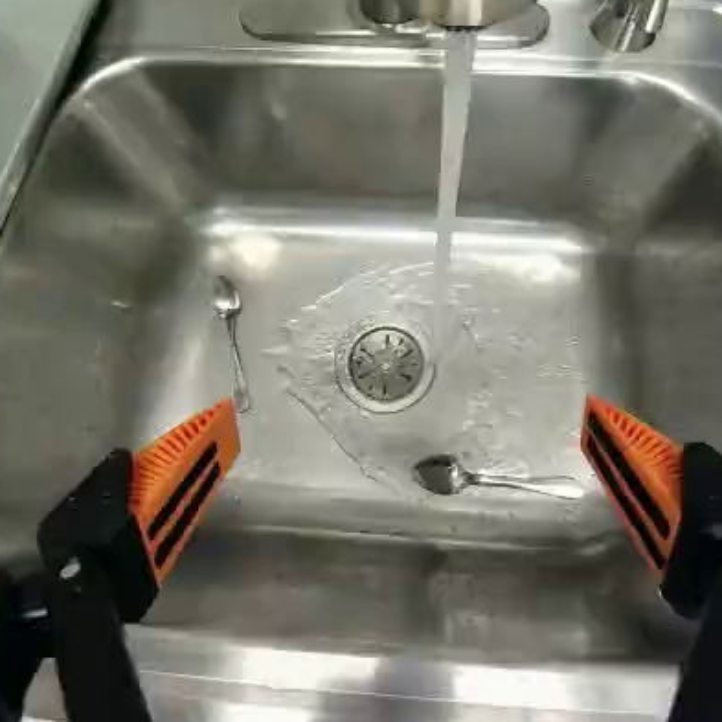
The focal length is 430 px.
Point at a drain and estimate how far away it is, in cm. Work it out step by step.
Pixel: (383, 373)
Edge pixels: (354, 400), (418, 340)
Size in pixels = sqrt((418 - 354)^2 + (400 - 340)^2) = 88 px
Physical size ≈ 9.5 cm
Depth = focal length * physical size / size in pixels = 430 * 9.5 / 88 = 46.4 cm
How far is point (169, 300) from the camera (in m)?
0.467
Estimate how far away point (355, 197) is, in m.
0.463
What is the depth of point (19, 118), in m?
0.315
